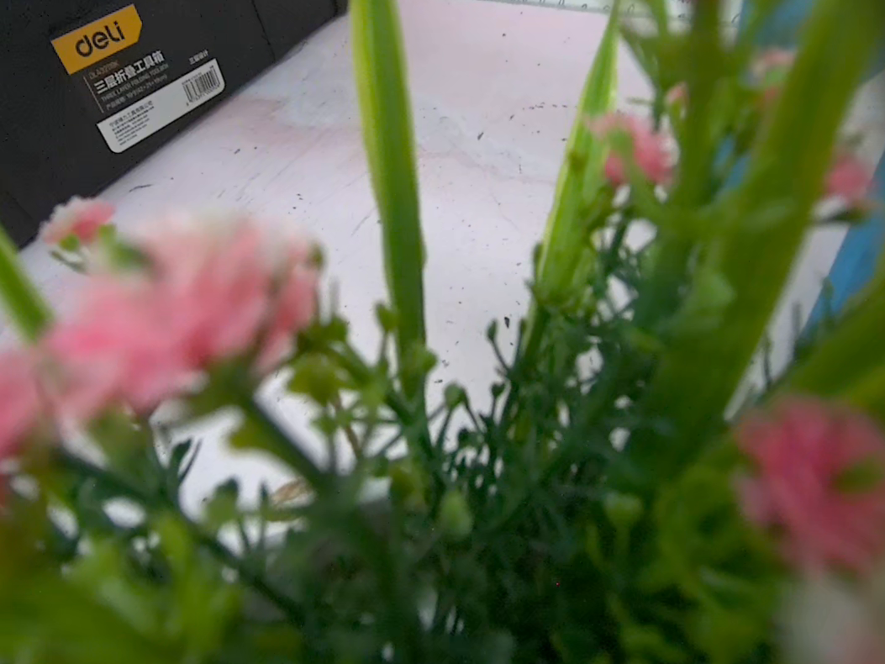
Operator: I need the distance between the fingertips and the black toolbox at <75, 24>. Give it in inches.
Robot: 12.8
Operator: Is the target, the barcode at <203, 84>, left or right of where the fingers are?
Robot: left
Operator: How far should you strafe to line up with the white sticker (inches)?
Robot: left: 7.0
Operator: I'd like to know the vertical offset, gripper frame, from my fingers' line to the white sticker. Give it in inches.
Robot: up: 0.5
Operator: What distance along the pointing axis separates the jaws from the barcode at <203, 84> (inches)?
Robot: 12.5
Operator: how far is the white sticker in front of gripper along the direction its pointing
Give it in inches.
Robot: 11.2
